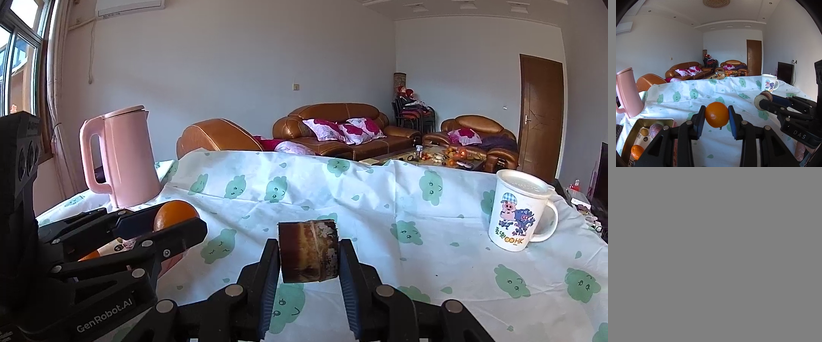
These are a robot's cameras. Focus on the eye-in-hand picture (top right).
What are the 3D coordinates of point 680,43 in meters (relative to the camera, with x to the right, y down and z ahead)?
(-1.539, -1.852, 2.648)

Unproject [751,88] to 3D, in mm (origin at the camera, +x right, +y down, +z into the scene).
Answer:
(207, 4, 442)

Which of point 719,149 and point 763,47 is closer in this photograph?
point 719,149

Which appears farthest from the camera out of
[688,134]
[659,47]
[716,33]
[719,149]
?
[716,33]

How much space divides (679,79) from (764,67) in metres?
3.959

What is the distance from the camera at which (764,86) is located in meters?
0.384

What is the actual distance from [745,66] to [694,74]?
7.972 ft

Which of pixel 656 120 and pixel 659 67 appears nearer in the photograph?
pixel 656 120

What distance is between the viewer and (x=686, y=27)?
268.4 cm

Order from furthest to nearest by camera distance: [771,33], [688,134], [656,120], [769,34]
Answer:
[769,34], [771,33], [656,120], [688,134]

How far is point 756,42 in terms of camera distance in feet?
11.204

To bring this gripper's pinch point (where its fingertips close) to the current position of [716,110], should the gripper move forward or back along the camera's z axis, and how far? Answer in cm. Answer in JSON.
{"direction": "back", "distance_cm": 2.8}

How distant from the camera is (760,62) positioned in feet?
12.223

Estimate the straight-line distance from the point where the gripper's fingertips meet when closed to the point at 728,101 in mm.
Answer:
204

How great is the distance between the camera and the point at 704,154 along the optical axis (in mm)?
123

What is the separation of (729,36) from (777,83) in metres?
4.461

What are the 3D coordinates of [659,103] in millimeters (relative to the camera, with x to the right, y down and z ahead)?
(-274, 77, 303)

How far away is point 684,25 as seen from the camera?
2.559m

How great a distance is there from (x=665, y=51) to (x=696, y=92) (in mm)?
2729

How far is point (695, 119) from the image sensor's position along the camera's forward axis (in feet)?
0.275

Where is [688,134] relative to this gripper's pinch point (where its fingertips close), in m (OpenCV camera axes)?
(-0.026, 0.009, -0.070)

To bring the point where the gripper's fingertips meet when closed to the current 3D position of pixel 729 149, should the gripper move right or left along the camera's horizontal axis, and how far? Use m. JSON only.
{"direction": "right", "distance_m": 0.027}

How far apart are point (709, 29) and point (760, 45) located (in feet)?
9.838

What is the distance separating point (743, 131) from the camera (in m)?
0.068

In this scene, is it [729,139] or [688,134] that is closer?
[688,134]

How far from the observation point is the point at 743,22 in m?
2.605

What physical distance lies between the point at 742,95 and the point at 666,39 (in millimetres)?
3066
